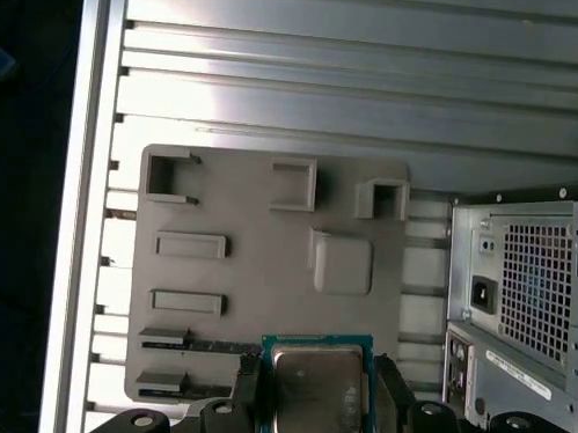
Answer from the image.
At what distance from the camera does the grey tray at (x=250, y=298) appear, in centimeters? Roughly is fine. 37
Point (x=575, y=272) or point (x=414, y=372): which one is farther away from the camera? point (x=414, y=372)
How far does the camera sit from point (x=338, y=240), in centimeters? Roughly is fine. 24
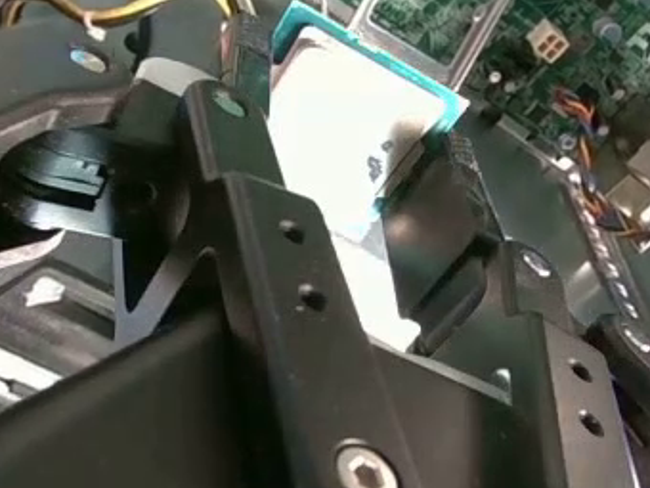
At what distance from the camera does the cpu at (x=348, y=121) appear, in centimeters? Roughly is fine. 15
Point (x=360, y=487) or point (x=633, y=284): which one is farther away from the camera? point (x=633, y=284)
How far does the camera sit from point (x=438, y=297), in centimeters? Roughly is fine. 14
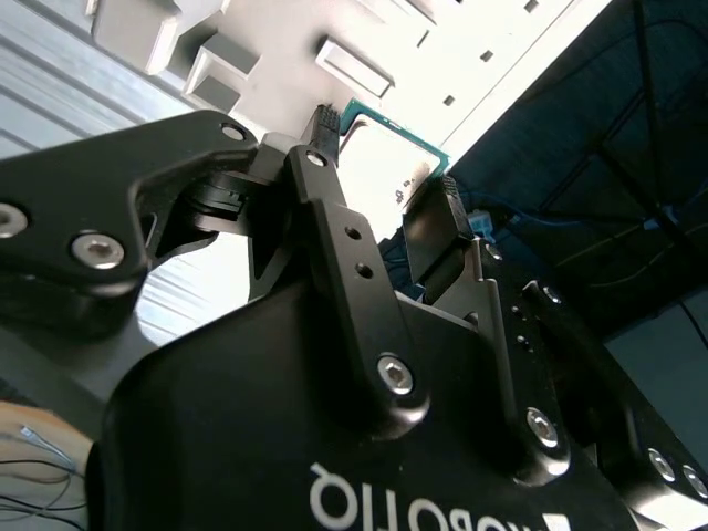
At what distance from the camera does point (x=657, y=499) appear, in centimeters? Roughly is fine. 9
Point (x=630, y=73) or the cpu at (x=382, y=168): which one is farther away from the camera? point (x=630, y=73)
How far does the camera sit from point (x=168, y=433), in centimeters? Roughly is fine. 5
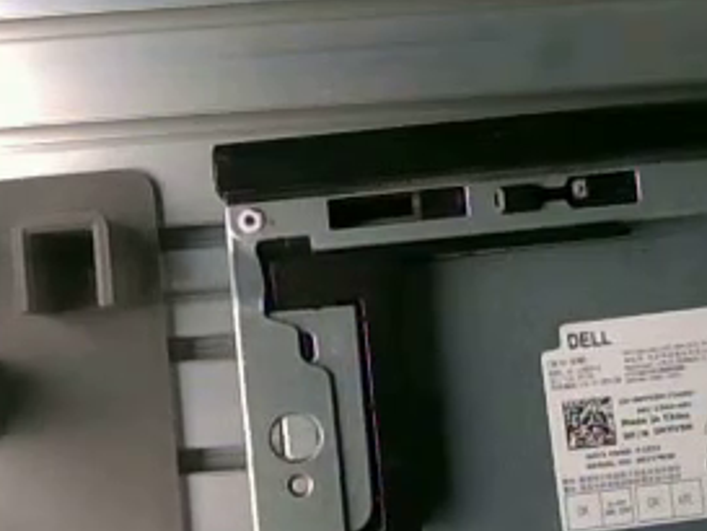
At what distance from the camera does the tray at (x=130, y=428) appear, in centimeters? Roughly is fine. 36
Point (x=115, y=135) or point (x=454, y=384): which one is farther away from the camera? point (x=115, y=135)
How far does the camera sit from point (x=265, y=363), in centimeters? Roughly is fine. 19
